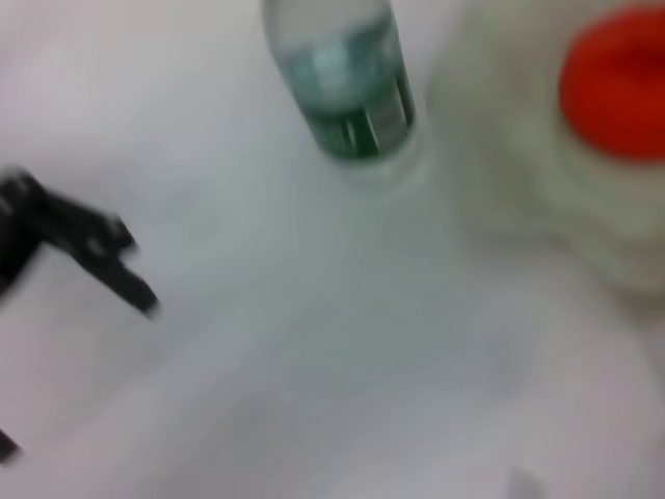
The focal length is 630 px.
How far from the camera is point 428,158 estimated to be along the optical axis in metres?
0.366

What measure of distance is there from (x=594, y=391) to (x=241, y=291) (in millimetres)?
190

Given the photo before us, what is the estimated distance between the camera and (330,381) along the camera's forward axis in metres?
0.324

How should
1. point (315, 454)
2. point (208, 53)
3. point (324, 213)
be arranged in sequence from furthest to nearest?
point (208, 53) > point (324, 213) > point (315, 454)

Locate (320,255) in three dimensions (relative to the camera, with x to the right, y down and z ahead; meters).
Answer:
(-0.011, 0.002, 0.356)

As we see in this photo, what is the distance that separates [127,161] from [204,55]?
95 millimetres

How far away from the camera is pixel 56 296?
39.0 cm

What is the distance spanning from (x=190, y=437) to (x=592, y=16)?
31.2 cm

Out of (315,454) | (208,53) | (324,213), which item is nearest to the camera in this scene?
(315,454)

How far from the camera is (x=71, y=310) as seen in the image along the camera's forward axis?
0.382 metres

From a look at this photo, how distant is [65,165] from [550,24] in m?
0.322

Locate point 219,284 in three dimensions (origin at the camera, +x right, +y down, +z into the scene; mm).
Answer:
(-69, 19, 365)

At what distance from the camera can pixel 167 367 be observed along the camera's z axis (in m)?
0.350

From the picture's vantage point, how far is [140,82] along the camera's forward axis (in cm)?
45.3

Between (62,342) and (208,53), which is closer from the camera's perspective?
(62,342)

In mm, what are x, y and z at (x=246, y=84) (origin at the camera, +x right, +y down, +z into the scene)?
(-63, -113, 427)

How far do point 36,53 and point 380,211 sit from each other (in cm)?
32.2

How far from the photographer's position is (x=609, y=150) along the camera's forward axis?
323 millimetres

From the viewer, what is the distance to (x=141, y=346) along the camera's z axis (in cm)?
36.0

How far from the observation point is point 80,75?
1.549 feet

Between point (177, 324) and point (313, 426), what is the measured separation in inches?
4.02

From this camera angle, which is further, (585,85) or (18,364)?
(18,364)
